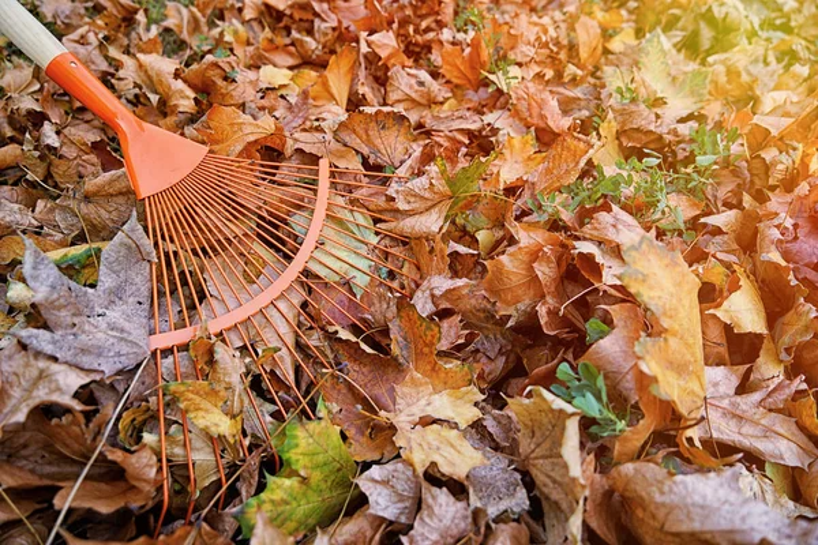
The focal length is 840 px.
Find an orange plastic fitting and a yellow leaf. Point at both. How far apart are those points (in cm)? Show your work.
Orange plastic fitting: pixel (132, 132), depth ~ 89.1 cm
Yellow leaf: pixel (675, 322), depth ~ 68.7 cm
Difference across the image ~ 54.5 cm
Depth difference = 89.1 - 68.7 = 20.4 cm
Straight-line distance = sqrt(difference across the image**2 + depth difference**2) = sqrt(54.5**2 + 20.4**2) = 58.2 cm
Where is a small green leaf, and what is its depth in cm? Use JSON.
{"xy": [306, 480], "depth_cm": 70.2}
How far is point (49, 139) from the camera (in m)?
0.938
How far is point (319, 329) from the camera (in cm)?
82.4
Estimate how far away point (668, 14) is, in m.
1.213
